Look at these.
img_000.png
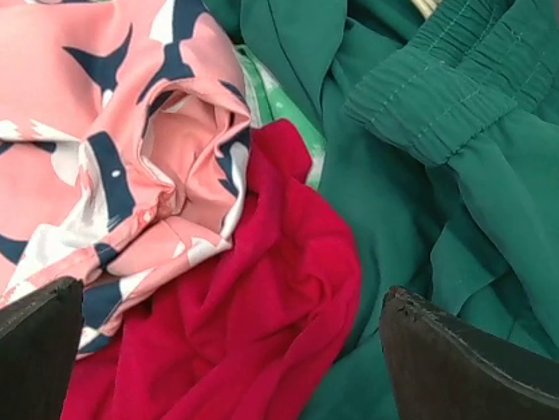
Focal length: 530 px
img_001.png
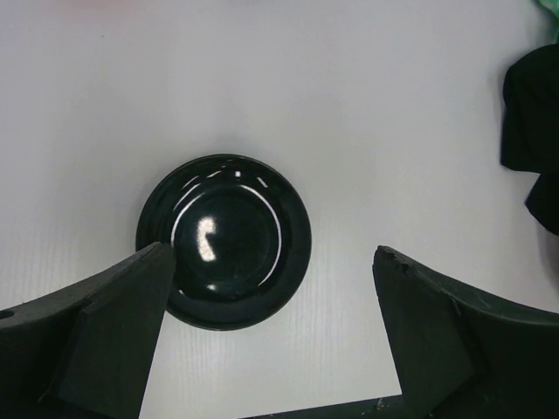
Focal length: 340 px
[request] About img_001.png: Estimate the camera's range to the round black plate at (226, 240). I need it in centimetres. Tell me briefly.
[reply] The round black plate at (226, 240) sits about 29.7cm away.
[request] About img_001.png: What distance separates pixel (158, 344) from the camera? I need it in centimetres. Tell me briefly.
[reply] The depth is 28.5cm.
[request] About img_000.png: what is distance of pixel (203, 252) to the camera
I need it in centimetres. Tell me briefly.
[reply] Pixel (203, 252) sits about 23.7cm away.
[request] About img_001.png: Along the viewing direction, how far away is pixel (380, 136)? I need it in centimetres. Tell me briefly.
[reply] Approximately 36.0cm.
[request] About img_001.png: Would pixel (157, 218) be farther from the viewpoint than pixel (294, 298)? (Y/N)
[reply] N
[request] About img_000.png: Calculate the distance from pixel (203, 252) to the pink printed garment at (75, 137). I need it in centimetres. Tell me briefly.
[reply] I'd say 11.2cm.
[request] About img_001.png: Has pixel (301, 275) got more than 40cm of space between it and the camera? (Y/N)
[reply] N
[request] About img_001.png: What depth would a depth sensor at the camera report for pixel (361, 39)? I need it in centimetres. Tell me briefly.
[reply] About 36.1cm.
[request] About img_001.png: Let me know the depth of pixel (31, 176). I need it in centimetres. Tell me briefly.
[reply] Estimated at 26.5cm.
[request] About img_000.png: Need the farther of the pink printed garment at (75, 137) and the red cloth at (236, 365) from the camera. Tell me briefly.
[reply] The pink printed garment, I'd say.
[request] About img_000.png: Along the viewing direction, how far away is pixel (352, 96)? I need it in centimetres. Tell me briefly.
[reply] About 22.1cm.
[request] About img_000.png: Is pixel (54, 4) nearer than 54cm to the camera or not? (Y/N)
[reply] Y
